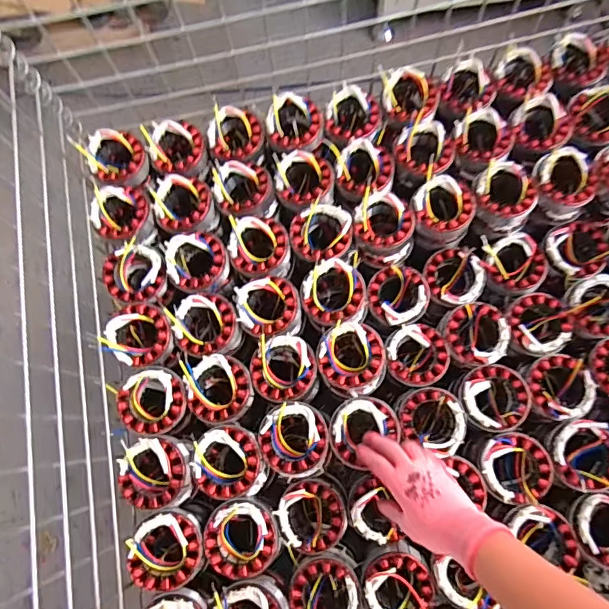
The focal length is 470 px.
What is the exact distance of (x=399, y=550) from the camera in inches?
22.64

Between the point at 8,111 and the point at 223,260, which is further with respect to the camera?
the point at 223,260

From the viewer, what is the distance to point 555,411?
612 mm

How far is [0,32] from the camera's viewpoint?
1.689ft

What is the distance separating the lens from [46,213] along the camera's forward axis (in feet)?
1.791

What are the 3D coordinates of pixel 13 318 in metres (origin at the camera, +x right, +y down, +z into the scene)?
(-0.276, 0.013, 0.442)

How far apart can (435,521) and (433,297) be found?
12.75 inches

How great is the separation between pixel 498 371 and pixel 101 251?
579 millimetres

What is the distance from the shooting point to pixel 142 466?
23.96 inches

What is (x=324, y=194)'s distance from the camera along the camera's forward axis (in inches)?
26.57

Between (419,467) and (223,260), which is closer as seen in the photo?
(419,467)

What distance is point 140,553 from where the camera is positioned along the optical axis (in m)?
0.544

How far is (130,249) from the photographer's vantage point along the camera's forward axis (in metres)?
0.642

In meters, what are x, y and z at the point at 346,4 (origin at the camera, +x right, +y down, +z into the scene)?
(0.053, -0.373, 0.580)

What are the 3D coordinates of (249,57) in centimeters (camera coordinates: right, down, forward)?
(-7.3, -33.0, 62.0)

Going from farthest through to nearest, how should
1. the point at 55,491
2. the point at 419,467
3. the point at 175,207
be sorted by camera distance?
the point at 175,207
the point at 419,467
the point at 55,491

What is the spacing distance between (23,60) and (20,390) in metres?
0.405

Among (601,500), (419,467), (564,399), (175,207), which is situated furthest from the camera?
(175,207)

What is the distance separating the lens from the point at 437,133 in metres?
0.677

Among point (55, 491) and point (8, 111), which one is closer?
point (55, 491)

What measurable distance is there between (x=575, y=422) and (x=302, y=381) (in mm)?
357

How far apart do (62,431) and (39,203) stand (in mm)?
259

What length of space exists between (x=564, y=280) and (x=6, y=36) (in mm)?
788
